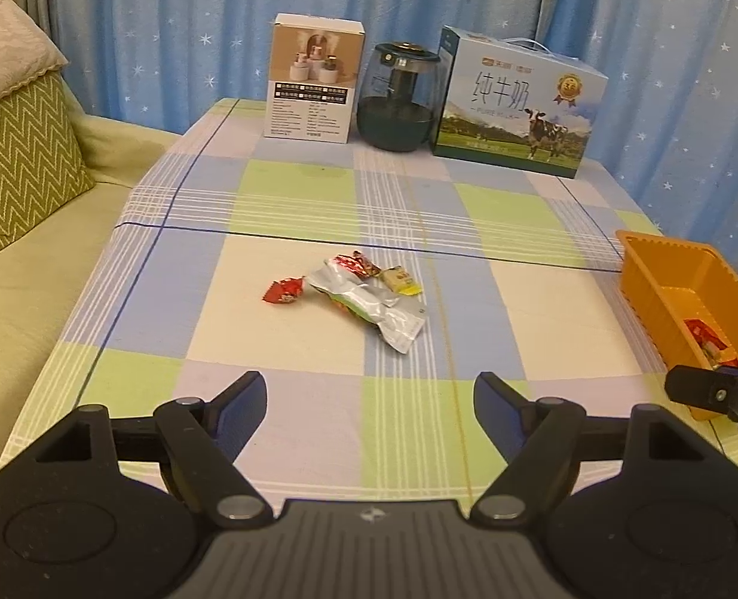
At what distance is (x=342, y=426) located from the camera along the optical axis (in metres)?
0.32

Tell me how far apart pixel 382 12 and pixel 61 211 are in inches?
36.37

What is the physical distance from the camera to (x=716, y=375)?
16.4cm

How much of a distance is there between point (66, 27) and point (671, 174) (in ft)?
5.57

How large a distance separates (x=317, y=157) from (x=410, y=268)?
0.26 metres

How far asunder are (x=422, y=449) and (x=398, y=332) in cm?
11.0

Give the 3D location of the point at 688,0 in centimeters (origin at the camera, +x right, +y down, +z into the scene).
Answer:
(65.7, -59.6, 57.6)

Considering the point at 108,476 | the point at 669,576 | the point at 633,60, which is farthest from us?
the point at 633,60

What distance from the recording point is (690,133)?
75.6 cm

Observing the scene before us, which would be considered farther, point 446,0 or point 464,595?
point 446,0

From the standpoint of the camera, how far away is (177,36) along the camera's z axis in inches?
37.21

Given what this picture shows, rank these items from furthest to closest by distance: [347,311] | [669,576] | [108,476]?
[347,311] > [108,476] > [669,576]

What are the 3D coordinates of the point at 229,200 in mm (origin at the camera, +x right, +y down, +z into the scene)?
(-165, -115, 503)

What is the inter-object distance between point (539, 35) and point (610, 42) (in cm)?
16.2

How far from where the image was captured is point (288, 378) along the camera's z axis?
342mm

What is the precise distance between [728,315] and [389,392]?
48.4 centimetres

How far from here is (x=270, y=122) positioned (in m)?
0.63

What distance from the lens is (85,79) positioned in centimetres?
104.5

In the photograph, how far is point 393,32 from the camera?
0.83m

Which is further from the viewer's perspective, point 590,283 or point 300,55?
point 300,55

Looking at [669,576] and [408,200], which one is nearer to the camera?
[669,576]

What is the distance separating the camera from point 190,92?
1.02m

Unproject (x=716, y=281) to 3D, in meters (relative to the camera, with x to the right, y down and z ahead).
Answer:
(0.488, -0.016, 0.488)
